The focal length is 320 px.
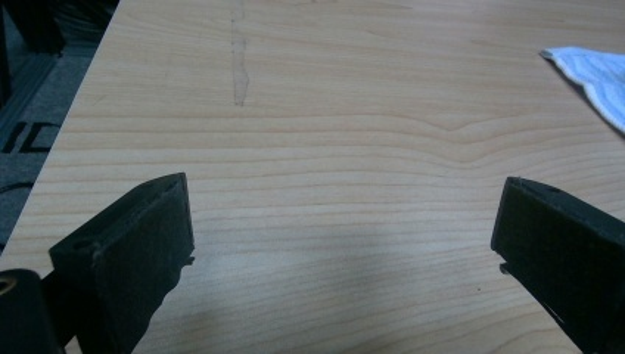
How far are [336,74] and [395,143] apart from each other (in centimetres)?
6.4

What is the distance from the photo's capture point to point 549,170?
0.181 meters

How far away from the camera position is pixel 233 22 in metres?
0.226

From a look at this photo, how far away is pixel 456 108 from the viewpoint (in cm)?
20.3

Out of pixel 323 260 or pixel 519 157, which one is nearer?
pixel 323 260

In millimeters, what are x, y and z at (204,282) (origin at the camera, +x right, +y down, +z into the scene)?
(-40, 38, 116)

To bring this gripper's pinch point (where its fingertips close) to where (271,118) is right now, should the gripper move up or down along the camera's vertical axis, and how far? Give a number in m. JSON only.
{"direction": "up", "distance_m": 0.039}

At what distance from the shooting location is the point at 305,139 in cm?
16.7

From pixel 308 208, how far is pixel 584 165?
16.9 cm

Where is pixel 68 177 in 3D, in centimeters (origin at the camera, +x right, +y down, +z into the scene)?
(-10.3, 0.0, 13.4)

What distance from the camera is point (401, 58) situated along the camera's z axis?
0.756 feet

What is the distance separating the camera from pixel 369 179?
157 millimetres

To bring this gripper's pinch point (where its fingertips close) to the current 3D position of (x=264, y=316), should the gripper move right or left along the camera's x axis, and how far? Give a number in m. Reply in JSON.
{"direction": "left", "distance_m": 0.027}

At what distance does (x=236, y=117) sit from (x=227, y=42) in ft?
0.238

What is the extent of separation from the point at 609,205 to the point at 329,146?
0.153 metres

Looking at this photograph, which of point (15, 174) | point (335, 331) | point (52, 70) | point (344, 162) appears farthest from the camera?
point (52, 70)

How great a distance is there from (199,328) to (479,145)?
0.171 metres

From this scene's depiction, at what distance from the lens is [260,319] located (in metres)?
0.111

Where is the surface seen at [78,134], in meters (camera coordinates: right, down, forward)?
(-0.109, -0.020, 0.148)

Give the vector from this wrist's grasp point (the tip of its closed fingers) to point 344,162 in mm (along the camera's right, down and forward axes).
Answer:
(6, -15, 48)

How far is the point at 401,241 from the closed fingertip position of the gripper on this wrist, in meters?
0.044

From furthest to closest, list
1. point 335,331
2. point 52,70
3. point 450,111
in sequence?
1. point 52,70
2. point 450,111
3. point 335,331

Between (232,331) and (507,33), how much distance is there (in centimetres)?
32.1

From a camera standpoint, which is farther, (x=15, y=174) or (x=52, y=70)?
(x=52, y=70)

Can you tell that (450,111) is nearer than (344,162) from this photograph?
No

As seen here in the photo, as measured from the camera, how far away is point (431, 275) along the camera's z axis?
5.16 inches

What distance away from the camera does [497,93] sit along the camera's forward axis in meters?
0.220
